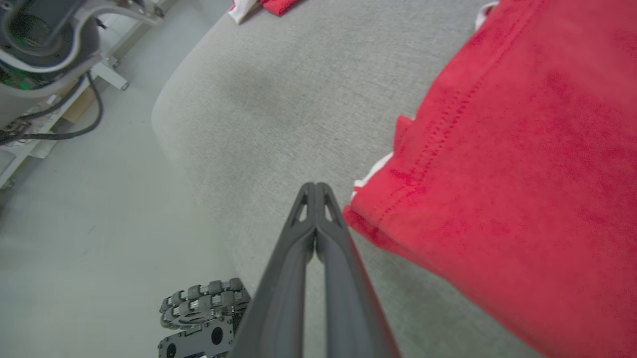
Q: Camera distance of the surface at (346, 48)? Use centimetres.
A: 19
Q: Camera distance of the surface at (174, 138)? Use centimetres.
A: 27
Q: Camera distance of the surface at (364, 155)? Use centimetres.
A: 15
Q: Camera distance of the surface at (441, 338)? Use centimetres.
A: 10
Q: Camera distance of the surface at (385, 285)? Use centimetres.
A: 12
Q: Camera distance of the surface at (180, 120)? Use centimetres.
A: 28
